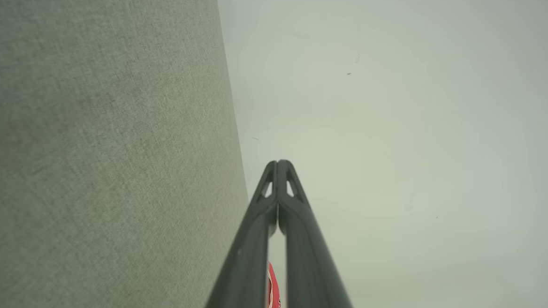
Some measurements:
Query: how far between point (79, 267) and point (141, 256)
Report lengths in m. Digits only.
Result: 0.06
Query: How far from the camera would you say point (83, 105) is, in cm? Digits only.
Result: 14
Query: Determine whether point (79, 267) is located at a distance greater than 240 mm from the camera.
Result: Nope
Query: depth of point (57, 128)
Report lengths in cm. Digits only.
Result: 13
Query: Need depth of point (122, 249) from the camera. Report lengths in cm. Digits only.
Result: 17
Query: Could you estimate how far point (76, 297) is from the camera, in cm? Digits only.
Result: 13
